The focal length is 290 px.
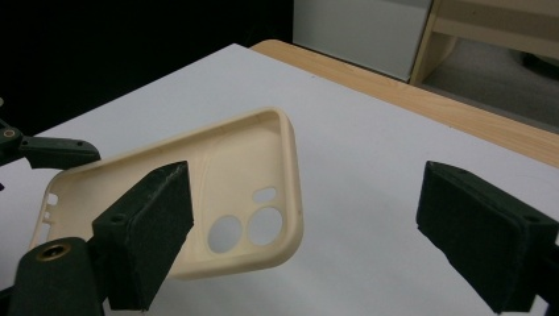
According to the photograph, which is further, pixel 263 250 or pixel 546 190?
pixel 546 190

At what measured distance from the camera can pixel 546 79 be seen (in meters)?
1.49

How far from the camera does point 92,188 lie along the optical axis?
0.620 ft

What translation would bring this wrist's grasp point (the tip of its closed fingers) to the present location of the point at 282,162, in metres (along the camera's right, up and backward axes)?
(-0.007, 0.006, -0.028)

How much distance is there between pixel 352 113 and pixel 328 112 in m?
0.03

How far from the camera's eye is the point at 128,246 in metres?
0.06

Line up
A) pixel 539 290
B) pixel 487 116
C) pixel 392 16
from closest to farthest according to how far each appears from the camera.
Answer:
pixel 539 290 < pixel 487 116 < pixel 392 16

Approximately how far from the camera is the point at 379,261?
0.783ft

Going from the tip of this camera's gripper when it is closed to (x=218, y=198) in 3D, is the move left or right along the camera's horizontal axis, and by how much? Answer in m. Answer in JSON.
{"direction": "left", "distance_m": 0.040}

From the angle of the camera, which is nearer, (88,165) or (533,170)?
(88,165)

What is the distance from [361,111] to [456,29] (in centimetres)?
113.3

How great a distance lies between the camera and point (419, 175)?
0.990 feet

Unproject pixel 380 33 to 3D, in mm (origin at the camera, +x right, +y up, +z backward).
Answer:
(501, 612, -1394)

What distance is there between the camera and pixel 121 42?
102.9cm

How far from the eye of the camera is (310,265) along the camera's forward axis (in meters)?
0.24

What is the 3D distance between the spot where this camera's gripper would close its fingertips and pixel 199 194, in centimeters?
6.7

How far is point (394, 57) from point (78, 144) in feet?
4.94

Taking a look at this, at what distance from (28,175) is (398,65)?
4.921ft

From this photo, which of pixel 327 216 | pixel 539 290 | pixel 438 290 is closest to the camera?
pixel 539 290

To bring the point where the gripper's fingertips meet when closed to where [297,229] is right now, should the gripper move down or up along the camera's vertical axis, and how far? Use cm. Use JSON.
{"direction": "down", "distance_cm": 1.9}

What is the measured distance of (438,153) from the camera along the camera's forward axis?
1.058 feet

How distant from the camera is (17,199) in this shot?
0.30 metres

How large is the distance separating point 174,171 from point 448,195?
0.08m

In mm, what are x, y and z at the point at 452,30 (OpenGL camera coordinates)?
(743, 542, -1205)

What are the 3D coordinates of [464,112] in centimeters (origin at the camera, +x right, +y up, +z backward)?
(26.6, 6.5, -40.4)

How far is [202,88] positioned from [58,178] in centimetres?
28.2
